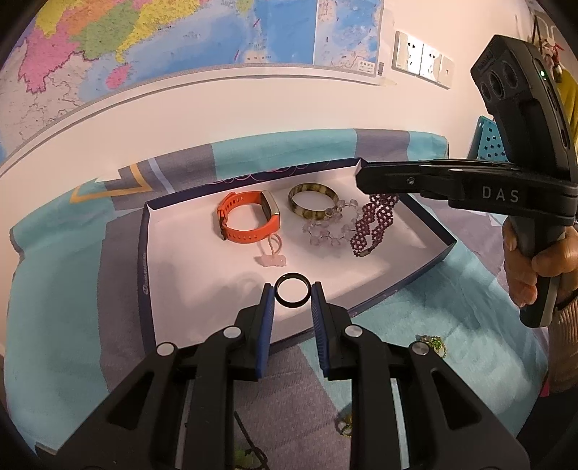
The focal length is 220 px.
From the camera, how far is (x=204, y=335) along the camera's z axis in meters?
0.15

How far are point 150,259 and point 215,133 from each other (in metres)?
0.20

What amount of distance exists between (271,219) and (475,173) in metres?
0.17

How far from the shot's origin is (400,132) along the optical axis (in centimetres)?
41.7

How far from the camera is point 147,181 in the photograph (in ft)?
0.85

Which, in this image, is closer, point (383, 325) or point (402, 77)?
point (383, 325)

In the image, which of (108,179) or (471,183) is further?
(108,179)

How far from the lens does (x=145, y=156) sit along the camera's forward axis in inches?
9.92

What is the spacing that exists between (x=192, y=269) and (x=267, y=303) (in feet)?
0.39

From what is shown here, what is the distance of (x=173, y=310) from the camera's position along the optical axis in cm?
15.8

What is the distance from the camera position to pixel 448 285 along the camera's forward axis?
0.626 feet

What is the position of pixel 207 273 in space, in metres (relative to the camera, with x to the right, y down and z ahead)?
(-0.074, 0.036, 0.186)

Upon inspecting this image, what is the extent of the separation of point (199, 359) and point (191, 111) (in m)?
0.30

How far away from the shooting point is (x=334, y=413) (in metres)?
0.11

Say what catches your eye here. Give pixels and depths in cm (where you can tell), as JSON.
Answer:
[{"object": "purple beaded bracelet", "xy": [374, 226]}, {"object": "clear bead bracelet", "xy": [331, 228]}, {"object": "green trinket", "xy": [432, 344]}, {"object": "black ring", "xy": [293, 295]}, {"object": "small pink charm", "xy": [273, 259], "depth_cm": 20.0}, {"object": "orange watch band", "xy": [249, 221]}]

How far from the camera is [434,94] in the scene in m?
0.39

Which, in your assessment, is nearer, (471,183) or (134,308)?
(471,183)

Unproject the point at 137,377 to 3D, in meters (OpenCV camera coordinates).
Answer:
(-0.050, 0.047, 0.048)
